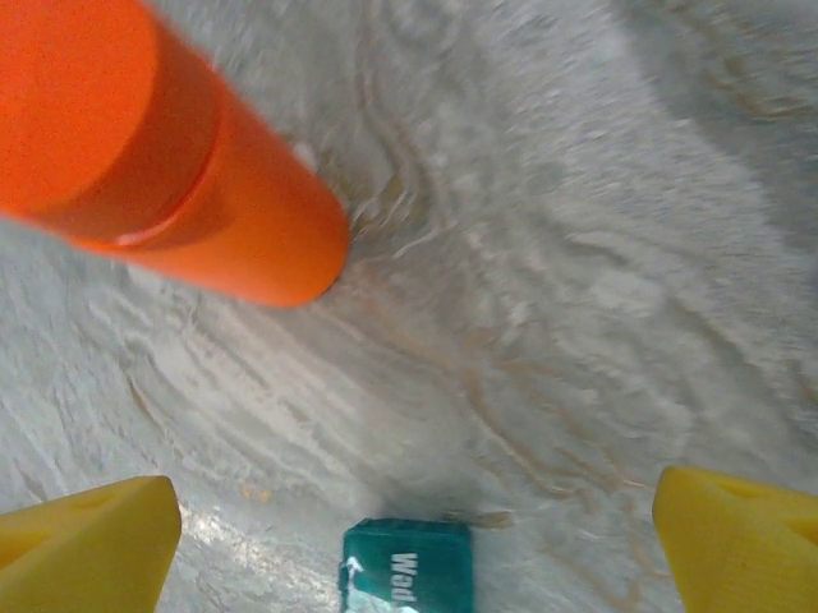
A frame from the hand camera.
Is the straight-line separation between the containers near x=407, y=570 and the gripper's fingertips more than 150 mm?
Nope.
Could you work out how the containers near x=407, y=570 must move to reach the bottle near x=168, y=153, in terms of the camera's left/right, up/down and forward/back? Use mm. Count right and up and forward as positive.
[-45, +108, -53]
